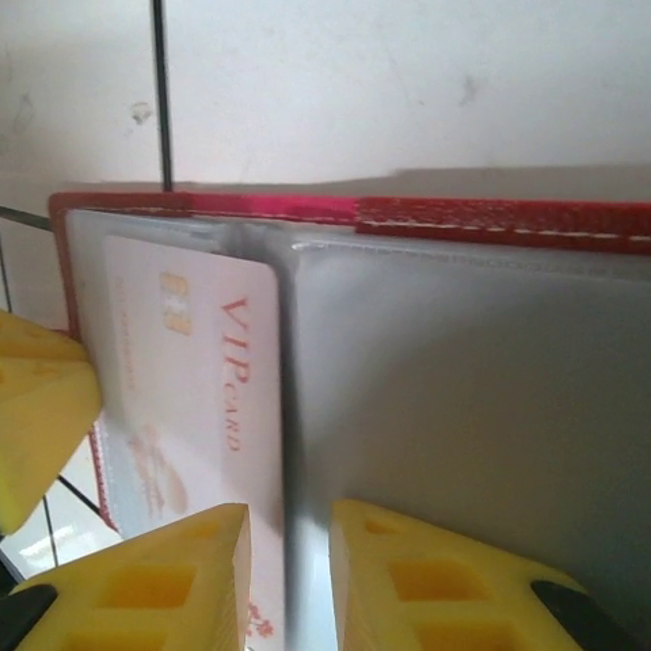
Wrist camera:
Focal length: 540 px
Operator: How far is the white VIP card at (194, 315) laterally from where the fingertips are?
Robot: Left by 1.8 centimeters.
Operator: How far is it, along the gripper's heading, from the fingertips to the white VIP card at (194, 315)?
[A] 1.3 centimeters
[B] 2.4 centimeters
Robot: [B] 2.4 centimeters
